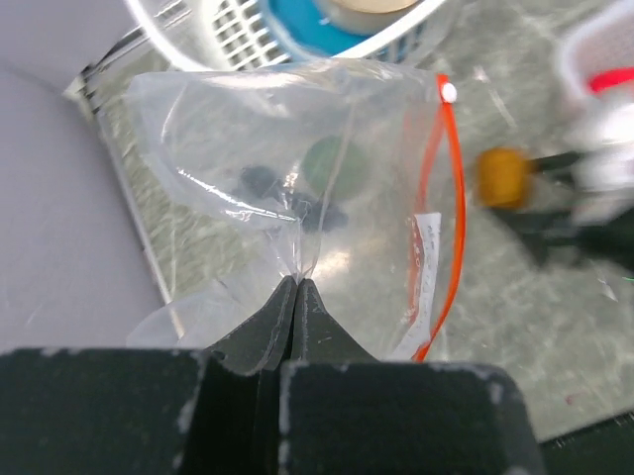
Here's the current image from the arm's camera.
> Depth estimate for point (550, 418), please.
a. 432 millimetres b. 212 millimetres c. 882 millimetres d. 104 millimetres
a. 432 millimetres
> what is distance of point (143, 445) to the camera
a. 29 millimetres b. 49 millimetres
a. 29 millimetres
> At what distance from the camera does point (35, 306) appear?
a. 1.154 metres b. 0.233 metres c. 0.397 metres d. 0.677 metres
c. 0.397 metres
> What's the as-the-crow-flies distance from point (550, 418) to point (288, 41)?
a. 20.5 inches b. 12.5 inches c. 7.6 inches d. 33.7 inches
a. 20.5 inches
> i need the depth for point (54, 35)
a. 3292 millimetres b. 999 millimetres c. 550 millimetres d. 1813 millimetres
c. 550 millimetres
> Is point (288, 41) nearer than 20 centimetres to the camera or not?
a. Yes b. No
b. No
